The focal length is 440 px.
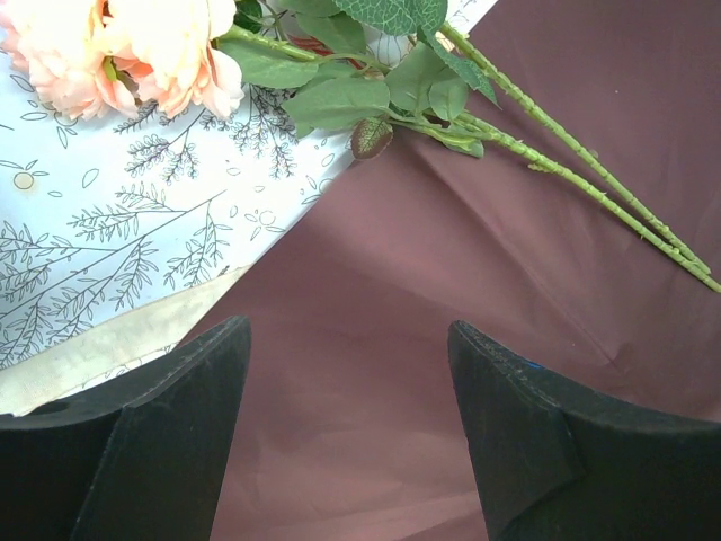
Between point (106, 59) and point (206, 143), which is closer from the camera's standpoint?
point (106, 59)

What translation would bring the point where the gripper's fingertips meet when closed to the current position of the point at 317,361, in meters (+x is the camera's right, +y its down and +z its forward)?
(-0.019, 0.032, 0.107)

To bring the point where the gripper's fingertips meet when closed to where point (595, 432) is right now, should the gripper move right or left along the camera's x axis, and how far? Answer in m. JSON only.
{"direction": "right", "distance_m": 0.035}

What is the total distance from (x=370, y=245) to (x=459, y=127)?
0.254 feet

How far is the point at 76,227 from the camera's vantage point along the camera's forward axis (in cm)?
21.9

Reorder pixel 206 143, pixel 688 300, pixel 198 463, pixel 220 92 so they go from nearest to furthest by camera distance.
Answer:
pixel 198 463
pixel 220 92
pixel 206 143
pixel 688 300

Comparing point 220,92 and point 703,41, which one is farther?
point 703,41

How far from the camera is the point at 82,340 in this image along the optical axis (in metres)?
0.23

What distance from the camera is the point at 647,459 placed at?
49mm

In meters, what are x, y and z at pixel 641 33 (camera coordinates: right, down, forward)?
(0.173, -0.144, 0.260)

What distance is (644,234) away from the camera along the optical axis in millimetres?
283

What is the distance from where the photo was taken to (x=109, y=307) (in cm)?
22.9

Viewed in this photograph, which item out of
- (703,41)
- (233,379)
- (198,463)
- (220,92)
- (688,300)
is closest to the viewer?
(198,463)

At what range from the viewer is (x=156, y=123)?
21.6 cm

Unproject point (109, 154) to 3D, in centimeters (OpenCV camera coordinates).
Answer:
(-11.9, -5.9, 21.5)

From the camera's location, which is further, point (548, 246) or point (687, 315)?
point (687, 315)

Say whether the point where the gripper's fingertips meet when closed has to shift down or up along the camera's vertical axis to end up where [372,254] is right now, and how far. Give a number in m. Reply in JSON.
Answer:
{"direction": "up", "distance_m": 0.029}

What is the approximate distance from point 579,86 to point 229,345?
0.25m

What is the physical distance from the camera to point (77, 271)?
0.22m

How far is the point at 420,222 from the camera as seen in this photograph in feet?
0.83

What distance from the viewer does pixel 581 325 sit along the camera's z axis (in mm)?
290

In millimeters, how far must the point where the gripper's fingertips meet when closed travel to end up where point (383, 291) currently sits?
108

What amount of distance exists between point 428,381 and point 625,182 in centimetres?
17.8

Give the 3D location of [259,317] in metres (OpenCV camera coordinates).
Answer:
(-0.051, 0.024, 0.246)

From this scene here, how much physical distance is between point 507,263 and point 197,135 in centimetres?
19.0

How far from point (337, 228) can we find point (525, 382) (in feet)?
0.54

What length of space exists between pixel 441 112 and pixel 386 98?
0.03m
